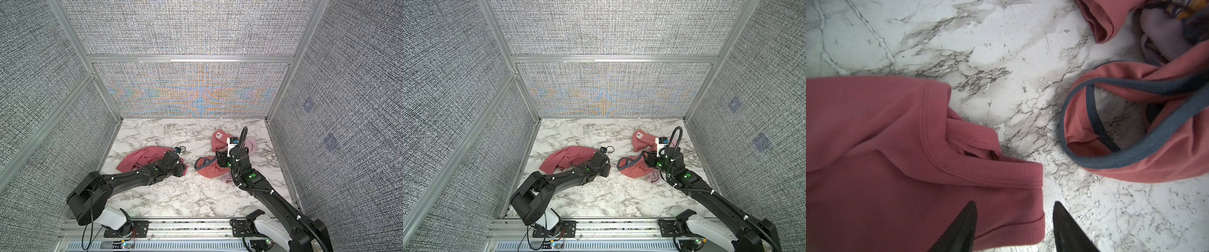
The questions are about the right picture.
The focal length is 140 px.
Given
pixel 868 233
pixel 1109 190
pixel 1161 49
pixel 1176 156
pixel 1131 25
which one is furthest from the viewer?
pixel 1131 25

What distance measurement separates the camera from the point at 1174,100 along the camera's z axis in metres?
0.13

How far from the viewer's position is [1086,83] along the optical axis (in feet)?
0.50

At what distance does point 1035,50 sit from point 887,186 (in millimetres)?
213

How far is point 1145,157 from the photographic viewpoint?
122mm

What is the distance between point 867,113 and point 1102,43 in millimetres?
293

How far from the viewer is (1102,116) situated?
0.18 m

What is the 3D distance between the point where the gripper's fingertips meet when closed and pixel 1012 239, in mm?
39

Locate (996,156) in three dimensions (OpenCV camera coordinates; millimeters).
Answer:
(-16, 24, 137)

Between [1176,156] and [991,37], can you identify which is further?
[991,37]

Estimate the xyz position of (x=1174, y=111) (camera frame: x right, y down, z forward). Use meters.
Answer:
(0.138, -0.014, 0.121)

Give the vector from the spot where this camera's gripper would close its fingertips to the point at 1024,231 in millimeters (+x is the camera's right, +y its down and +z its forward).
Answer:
(10, 28, 21)

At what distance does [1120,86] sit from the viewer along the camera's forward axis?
0.16 m

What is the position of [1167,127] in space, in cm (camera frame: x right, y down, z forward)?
(13.1, -0.2, 11.9)

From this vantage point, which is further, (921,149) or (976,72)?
(976,72)

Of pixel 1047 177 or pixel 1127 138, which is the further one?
pixel 1127 138

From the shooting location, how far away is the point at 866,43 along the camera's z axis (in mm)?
169

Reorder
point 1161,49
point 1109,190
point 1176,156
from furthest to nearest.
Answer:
point 1161,49 → point 1109,190 → point 1176,156

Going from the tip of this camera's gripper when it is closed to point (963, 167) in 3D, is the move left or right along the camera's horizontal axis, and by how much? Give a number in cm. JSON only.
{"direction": "left", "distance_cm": 4.1}

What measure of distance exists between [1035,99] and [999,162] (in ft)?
0.30

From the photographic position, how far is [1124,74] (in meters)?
0.16

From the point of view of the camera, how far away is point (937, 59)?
0.577 ft

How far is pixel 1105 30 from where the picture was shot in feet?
0.68

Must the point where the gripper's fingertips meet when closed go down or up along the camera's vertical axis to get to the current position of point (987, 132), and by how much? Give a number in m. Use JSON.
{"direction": "up", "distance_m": 0.048}

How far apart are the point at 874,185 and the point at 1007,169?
0.11 meters

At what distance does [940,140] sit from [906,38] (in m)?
0.15

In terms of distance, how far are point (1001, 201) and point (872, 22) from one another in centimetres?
25.4
